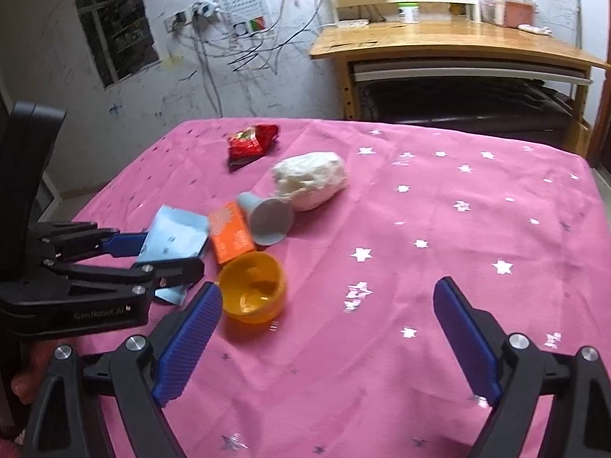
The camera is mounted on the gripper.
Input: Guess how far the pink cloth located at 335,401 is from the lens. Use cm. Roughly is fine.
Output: Roughly 12 cm
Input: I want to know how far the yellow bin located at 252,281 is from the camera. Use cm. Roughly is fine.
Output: Roughly 17 cm
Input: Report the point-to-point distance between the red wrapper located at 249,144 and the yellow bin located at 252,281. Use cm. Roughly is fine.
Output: Roughly 17 cm
